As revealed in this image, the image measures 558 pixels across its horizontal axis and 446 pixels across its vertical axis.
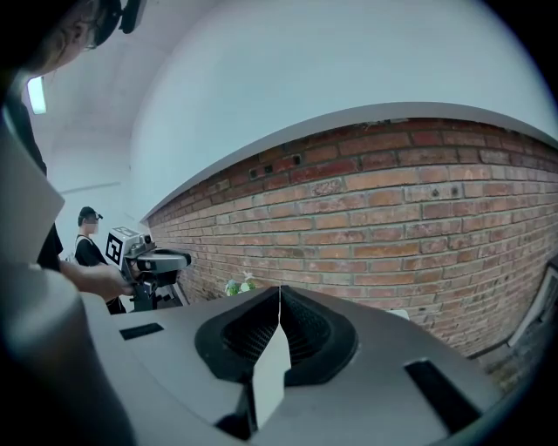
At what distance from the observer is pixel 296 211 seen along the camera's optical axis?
49.9 centimetres

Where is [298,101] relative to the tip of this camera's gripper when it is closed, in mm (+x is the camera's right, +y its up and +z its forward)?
(56, 370, 162)

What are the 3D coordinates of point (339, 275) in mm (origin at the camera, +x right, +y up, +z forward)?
(234, -202, 472)

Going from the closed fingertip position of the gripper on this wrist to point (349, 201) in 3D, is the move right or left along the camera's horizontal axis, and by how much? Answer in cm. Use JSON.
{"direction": "right", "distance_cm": 23.8}

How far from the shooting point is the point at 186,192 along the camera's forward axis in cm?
83.3

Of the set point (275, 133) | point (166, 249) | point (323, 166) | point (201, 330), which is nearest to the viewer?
point (201, 330)

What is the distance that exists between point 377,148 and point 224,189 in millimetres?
671

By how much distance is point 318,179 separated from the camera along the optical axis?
43.4 centimetres

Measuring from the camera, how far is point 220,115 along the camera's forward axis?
37.9 centimetres

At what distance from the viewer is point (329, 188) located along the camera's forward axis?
0.427 metres

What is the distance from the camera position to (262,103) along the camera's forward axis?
30.8cm

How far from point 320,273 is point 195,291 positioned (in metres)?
1.356

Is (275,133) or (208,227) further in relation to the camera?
(208,227)

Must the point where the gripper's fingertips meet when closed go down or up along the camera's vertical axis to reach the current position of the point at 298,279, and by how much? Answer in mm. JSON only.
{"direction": "down", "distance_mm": 193}

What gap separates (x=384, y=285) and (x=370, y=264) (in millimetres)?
113

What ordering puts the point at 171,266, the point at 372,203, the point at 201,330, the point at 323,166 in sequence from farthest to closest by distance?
the point at 323,166 > the point at 372,203 > the point at 171,266 > the point at 201,330

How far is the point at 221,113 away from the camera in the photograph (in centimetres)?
37.6

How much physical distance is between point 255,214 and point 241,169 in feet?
0.713

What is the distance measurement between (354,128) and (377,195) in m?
0.230

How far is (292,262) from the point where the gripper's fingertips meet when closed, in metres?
0.467

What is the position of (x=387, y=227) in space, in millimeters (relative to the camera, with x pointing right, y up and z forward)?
(354, -13, 365)

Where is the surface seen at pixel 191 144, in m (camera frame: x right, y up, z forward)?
(-0.395, 0.359, 0.478)

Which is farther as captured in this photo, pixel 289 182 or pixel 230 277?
pixel 230 277

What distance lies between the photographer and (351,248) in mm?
433

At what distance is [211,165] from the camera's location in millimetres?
464

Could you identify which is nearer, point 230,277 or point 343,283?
point 343,283

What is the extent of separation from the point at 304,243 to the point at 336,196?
212 mm
